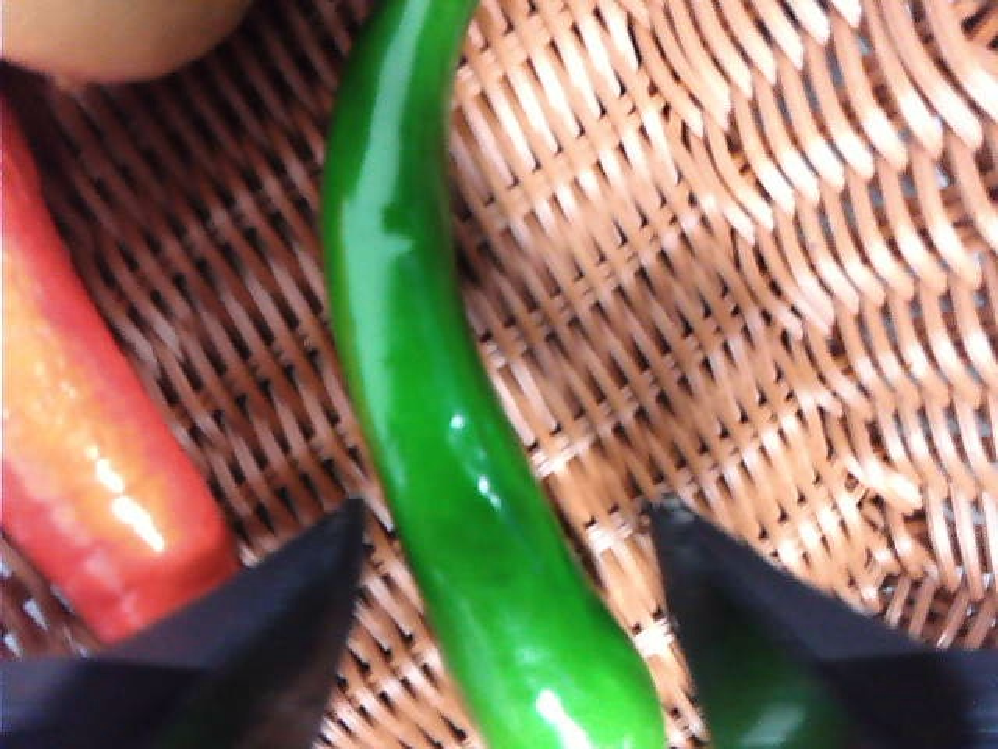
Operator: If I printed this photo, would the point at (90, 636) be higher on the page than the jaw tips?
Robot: no
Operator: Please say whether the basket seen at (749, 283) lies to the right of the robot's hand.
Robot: yes
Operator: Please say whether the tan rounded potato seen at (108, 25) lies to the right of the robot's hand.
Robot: no
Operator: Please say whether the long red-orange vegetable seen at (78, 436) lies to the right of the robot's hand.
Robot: no
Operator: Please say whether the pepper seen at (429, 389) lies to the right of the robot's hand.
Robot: no
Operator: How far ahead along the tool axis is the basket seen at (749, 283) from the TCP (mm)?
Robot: about 18 millimetres
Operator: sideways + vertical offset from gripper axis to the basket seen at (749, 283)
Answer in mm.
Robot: 45 millimetres to the right; 41 millimetres up
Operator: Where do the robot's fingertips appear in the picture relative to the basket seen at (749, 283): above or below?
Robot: below
